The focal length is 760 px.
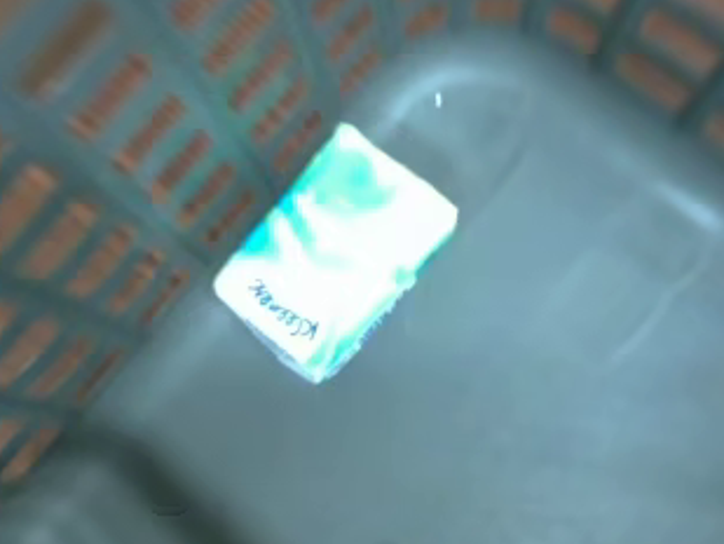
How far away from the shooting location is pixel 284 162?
0.898 ft

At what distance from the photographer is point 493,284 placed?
0.923 feet

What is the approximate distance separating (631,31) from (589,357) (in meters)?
0.108

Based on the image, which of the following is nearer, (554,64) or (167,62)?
(167,62)

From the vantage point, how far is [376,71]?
281mm

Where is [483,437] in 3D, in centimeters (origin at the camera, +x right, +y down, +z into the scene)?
(4.3, 5.9, 27.0)

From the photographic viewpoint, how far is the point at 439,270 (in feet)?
0.931

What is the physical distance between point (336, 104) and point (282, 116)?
3.1cm

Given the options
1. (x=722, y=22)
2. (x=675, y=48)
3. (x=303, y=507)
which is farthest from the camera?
(x=303, y=507)

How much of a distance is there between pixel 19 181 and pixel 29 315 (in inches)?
1.96

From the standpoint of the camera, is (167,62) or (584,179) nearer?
(167,62)

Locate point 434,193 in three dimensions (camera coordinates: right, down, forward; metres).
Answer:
(0.024, -0.026, 0.262)

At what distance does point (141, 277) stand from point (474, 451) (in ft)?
0.426

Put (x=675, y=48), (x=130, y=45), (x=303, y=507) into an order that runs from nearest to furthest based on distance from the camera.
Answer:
1. (x=130, y=45)
2. (x=675, y=48)
3. (x=303, y=507)

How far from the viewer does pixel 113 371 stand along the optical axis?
0.266 metres

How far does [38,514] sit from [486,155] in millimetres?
214

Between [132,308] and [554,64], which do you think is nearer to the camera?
[132,308]

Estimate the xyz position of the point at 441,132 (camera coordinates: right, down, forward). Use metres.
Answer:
(0.029, -0.052, 0.294)

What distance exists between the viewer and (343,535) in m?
0.266

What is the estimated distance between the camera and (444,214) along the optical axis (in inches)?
10.25

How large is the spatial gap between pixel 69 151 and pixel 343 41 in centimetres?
10.5

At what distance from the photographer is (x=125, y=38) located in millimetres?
173

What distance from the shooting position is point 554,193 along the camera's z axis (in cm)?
28.7
